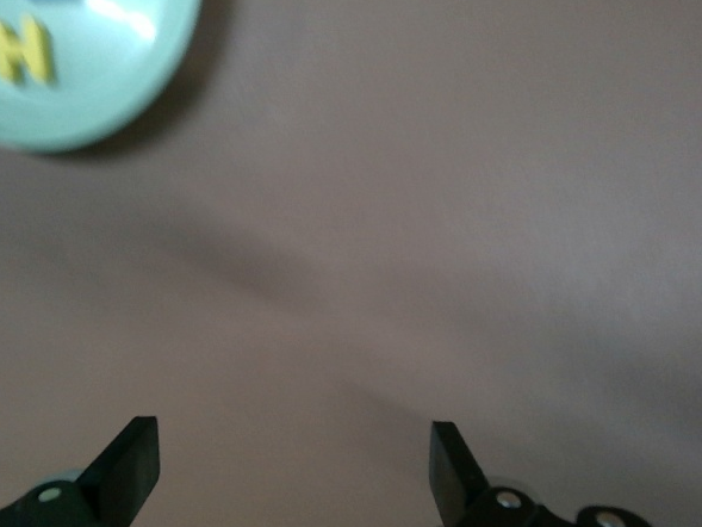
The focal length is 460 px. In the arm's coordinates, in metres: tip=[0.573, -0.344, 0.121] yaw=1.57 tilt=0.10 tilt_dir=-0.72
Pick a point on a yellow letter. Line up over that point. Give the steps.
Yellow letter: pixel (12, 51)
Spot straight below the gripper: (321, 335)
Gap right in the image ≈ -0.172 m
Gap up in the image ≈ 0.170 m
Image right, in the arm's axes = (cos(yaw), sin(yaw)) = (cos(1.57), sin(1.57)) = (0.001, 1.000)
Image up, in the arm's axes = (-sin(yaw), cos(yaw)) = (-1.000, 0.001)
Move = gap right · image right + gap up · image up = -0.172 · (0.001, 1.000) + 0.170 · (-1.000, 0.001) = (-0.170, -0.172) m
Target = tip + move = (0.573, -0.344) + (-0.170, -0.172) = (0.403, -0.516) m
Distance to move = √((-0.170)² + (-0.172)²) = 0.242 m
Lined up before moving (within 0.02 m)? 0.242 ≥ 0.02, so no
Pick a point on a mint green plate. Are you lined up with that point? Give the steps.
Mint green plate: pixel (118, 36)
Spot straight below the gripper: (321, 335)
Gap right in the image ≈ -0.111 m
Gap up in the image ≈ 0.177 m
Image right, in the arm's axes = (cos(yaw), sin(yaw)) = (cos(1.57), sin(1.57)) = (0.001, 1.000)
Image up, in the arm's axes = (-sin(yaw), cos(yaw)) = (-1.000, 0.001)
Move = gap right · image right + gap up · image up = -0.111 · (0.001, 1.000) + 0.177 · (-1.000, 0.001) = (-0.177, -0.111) m
Target = tip + move = (0.573, -0.344) + (-0.177, -0.111) = (0.396, -0.455) m
Distance to move = √((-0.177)² + (-0.111)²) = 0.209 m
Lined up (within 0.02 m)? 0.209 ≥ 0.02, so no
